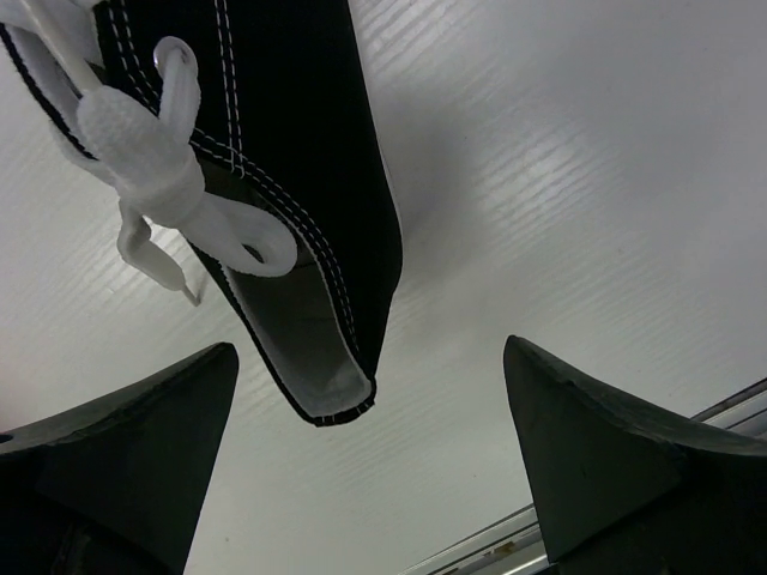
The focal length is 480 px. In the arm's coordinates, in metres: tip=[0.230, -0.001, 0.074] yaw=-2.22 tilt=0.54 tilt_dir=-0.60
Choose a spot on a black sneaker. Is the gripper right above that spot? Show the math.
Black sneaker: at (283, 143)
Going straight down, the gripper lands at: (369, 352)
Gap right in the picture ≈ -0.018 m
Gap up in the picture ≈ 0.064 m
Picture right, in the arm's axes = (cos(yaw), sin(yaw)) = (cos(-2.22), sin(-2.22)) = (-0.605, -0.797)
Picture up, in the arm's axes = (-sin(yaw), cos(yaw)) = (0.797, -0.605)
Move = gap right * picture right + gap up * picture up = -0.018 * (-0.605, -0.797) + 0.064 * (0.797, -0.605) = (0.062, -0.024) m
New position = tip + move = (0.230, -0.001) + (0.062, -0.024) = (0.292, -0.025) m
Length of the move = sqrt(0.062^2 + (-0.024)^2) = 0.066 m
Lined up (within 0.02 m)? 0.066 >= 0.02, so no
